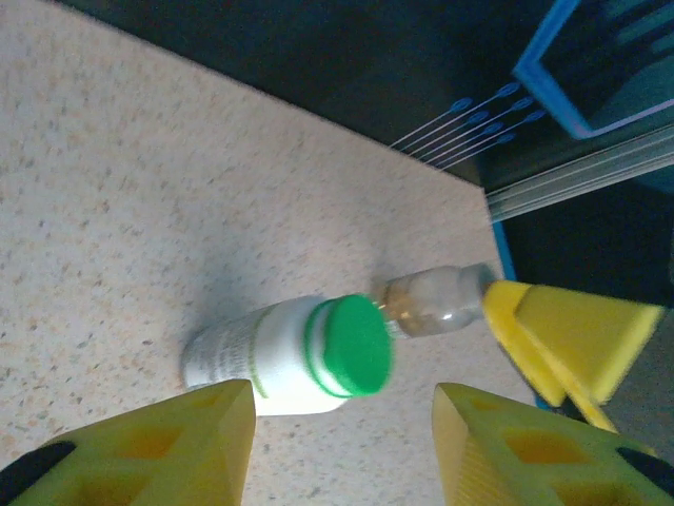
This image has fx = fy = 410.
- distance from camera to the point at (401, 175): 443 mm
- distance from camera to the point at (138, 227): 218 mm
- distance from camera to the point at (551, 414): 72 mm
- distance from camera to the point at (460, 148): 471 mm
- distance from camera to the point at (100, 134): 217 mm
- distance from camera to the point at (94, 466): 58 mm
